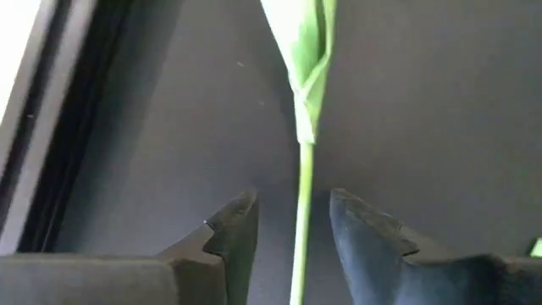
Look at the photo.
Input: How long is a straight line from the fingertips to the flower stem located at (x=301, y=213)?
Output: The flower stem located at (x=301, y=213) sits 4 mm from the gripper's fingertips.
